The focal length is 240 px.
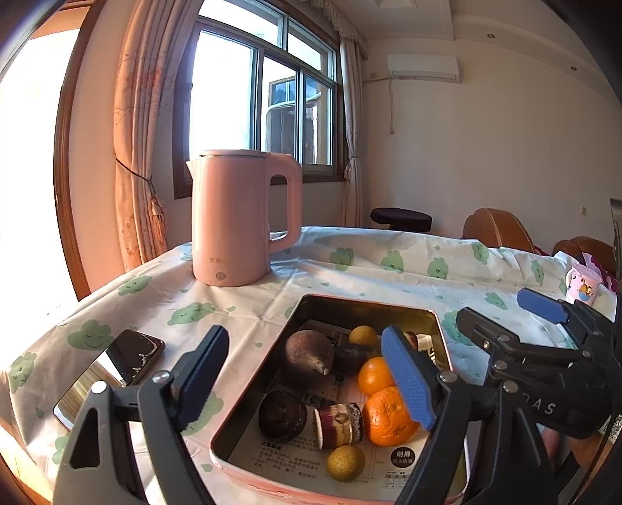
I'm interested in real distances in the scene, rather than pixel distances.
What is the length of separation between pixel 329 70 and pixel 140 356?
2755 millimetres

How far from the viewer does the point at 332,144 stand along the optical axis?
2.120 meters

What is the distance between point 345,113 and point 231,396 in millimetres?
2451

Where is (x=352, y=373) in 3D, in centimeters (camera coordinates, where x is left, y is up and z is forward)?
(-4.3, -9.6, 19.4)

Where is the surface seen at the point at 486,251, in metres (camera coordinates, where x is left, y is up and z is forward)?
(-0.387, 0.031, 0.397)

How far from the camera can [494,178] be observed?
5.642ft

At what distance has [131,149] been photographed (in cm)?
60.9

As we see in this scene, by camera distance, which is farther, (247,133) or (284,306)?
(247,133)

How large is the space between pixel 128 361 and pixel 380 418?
241mm

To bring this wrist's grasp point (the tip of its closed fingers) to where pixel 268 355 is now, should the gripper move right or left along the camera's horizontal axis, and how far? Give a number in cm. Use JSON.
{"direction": "left", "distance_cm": 2.7}

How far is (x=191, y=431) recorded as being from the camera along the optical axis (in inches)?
5.37

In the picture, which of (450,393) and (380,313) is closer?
(450,393)

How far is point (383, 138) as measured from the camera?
2230mm

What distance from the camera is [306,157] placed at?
6.203ft

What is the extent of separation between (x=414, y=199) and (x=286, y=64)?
6.005 feet

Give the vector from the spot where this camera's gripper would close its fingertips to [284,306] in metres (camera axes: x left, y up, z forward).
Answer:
(0.026, -0.020, 0.183)

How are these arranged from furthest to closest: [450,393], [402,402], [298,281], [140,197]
1. [140,197]
2. [298,281]
3. [402,402]
4. [450,393]

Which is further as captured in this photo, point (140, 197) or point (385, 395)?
point (140, 197)

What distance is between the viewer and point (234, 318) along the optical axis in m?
0.287

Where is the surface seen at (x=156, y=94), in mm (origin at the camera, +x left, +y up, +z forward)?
(550, 637, 581)

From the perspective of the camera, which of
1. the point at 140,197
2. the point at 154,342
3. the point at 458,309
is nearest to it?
the point at 154,342

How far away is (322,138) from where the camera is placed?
2.096 meters

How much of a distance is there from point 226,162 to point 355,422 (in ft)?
1.111

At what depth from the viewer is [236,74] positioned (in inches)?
41.84

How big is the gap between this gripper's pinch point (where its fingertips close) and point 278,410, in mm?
70

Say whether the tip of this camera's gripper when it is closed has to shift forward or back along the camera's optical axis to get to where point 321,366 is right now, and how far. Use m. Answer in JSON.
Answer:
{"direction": "forward", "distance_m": 0.031}

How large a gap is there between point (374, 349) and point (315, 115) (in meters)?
2.245
